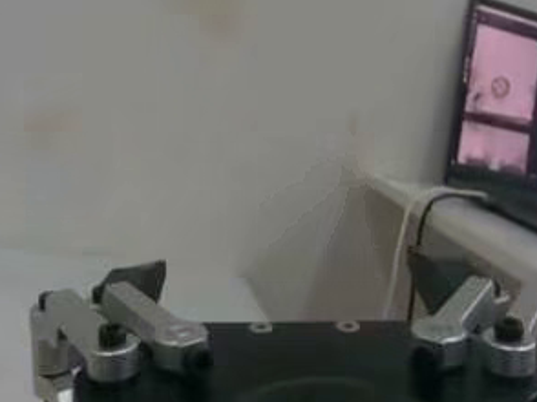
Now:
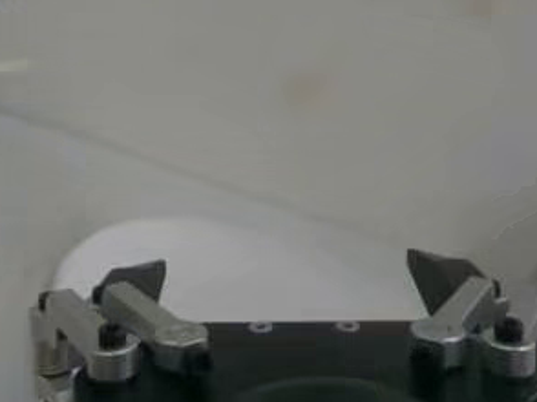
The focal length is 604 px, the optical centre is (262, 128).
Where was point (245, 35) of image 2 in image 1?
out of view
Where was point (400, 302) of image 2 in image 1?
hidden
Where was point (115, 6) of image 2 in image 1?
out of view
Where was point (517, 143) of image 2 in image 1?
[278, 145]
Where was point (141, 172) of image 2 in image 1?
out of view
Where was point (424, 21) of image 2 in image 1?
[162, 37]
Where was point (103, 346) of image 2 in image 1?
on the gripper
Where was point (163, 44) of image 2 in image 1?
out of view
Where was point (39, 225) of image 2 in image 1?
out of view
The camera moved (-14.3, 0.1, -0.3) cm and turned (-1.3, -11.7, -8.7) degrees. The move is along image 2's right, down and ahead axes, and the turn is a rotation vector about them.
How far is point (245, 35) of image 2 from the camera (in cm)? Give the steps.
Same point in image 1: out of view, so can't triangulate
Depth by eye ≈ 69.2 cm
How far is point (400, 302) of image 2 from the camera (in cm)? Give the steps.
Same point in image 1: hidden, so can't triangulate
Depth by eye ≈ 56.7 cm
